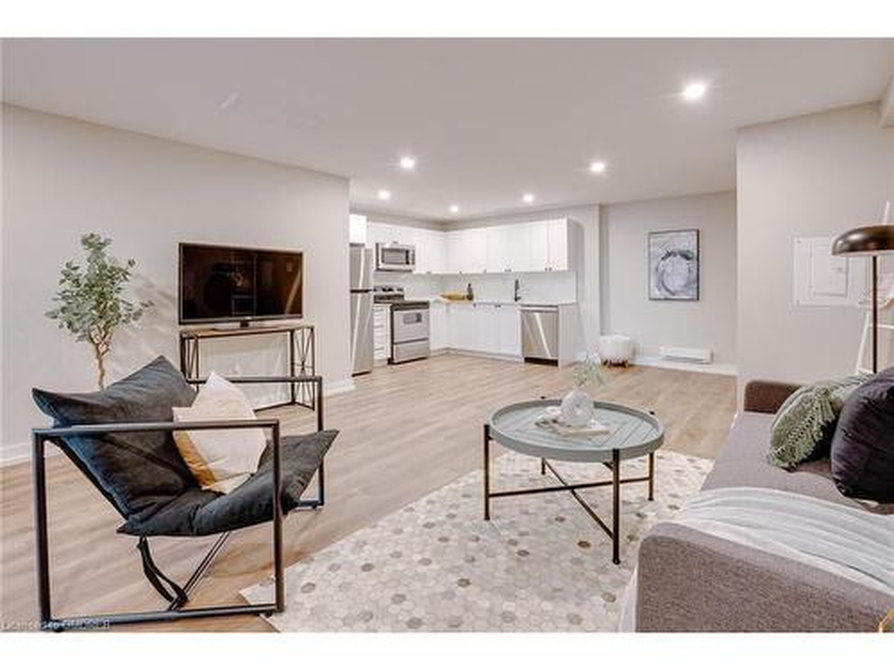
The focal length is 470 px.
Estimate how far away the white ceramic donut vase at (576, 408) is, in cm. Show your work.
Edges: (577, 387), (577, 428)
Actual size ≈ 20.0 cm
Apparent size = 428 - 387 = 41 px
Depth = focal length * actual size / apparent size = 470 * 20.0 / 41 = 229.3 cm
